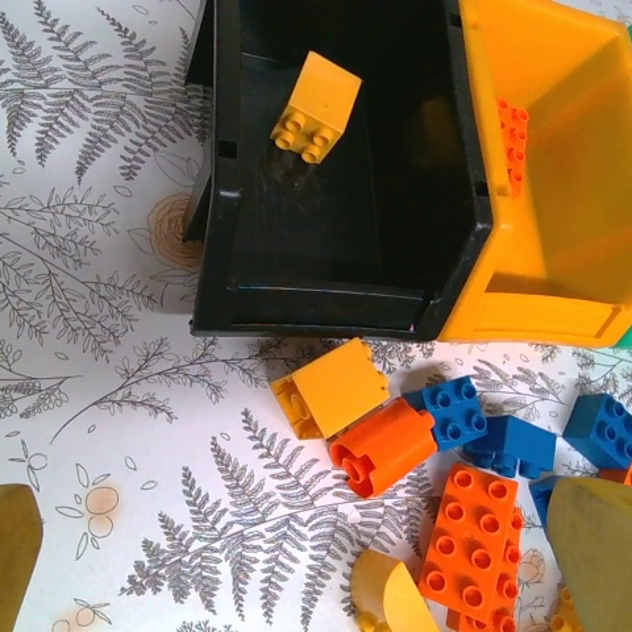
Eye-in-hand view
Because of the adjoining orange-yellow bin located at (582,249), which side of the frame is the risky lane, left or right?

Right.

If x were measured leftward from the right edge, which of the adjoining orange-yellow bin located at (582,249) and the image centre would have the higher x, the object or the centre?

The centre.

